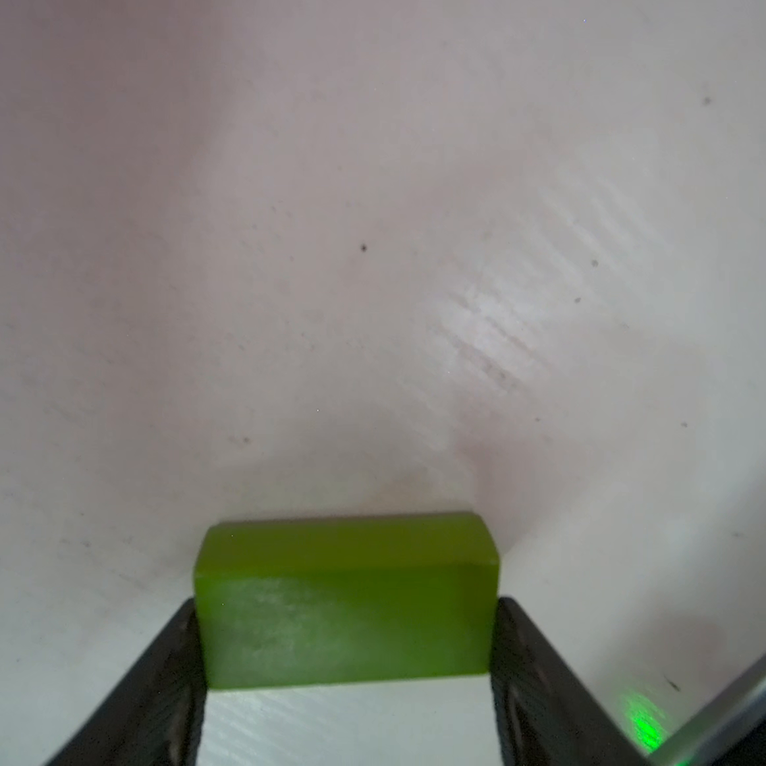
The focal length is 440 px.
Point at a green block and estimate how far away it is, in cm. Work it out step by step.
Location: (324, 599)
Opposite edges: (196, 607), (497, 592)
Apparent size = √((497 − 196)² + (607 − 592)²) = 301 px
Real size ≈ 6.0 cm
Distance = focal length × real size / apparent size = 440 × 6.0 / 301 = 8.8 cm
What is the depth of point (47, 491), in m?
0.09
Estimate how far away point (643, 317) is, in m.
0.09
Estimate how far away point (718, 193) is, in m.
0.08
